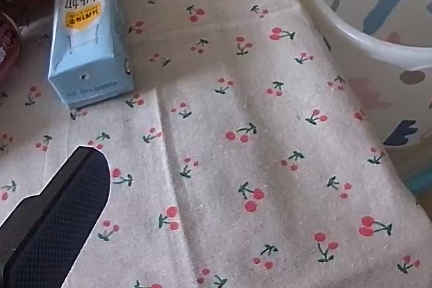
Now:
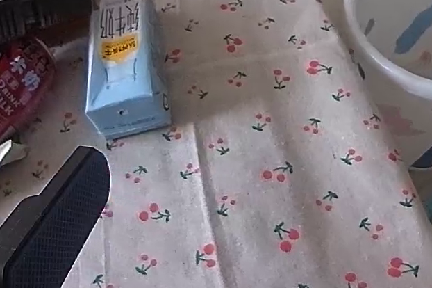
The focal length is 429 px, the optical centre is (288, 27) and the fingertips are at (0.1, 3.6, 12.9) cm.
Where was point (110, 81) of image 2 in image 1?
[72, 46]
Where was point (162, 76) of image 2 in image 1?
[125, 43]
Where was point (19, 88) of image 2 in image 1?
out of view
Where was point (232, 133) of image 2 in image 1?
[194, 97]
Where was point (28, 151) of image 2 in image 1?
out of view
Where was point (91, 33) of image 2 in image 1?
[55, 5]
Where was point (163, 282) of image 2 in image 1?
[125, 247]
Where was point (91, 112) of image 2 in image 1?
[53, 77]
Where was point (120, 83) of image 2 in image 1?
[82, 47]
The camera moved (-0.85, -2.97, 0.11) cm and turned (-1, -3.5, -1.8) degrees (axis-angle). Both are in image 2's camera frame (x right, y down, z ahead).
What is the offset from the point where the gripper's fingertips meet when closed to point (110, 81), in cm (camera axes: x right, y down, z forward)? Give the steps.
In image 1: (72, 46)
Lens distortion: large, but it mostly cancels out here
With the camera's turn undone = (72, 46) rotated by (1, 3.5, 1.8) degrees = (104, 32)
Disparity in y = 32 - 81 = -49 px
Pixels from centre = 32 - 27 = 5 px
Depth = (focal length * move down - pixels from centre * move ahead) / disparity = (429 * (-2.97) - 5 * 0.11) / (-49) = (-1274.13 - 0.55) / (-49) = -1274.68 / (-49) = 26.0 cm
Right of the camera: about -11.5 cm
Down from the camera: about 3.4 cm
Offset = (right, down, depth) - fingertips = (-11.5, 3.4, 26.0) - (0.1, 3.6, 12.9) = (-11.6, -0.2, 13.1) cm
Between the fingers? no
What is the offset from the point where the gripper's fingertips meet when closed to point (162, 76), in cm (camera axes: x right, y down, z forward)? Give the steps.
In image 1: (125, 43)
Lens distortion: small
With the camera's turn undone = (125, 43) rotated by (1, 3.5, 1.8) degrees = (154, 31)
Disparity in y = 31 - 76 = -45 px
Pixels from centre = 31 - 27 = 4 px
Depth = (focal length * move down - pixels from centre * move ahead) / disparity = (429 * (-2.97) - 4 * 0.11) / (-45) = (-1274.13 - 0.44) / (-45) = -1274.57 / (-45) = 28.3 cm
Right of the camera: about -8.5 cm
Down from the camera: about 3.3 cm
Offset = (right, down, depth) - fingertips = (-8.5, 3.3, 28.3) - (0.1, 3.6, 12.9) = (-8.6, -0.3, 15.4) cm
Between the fingers? no
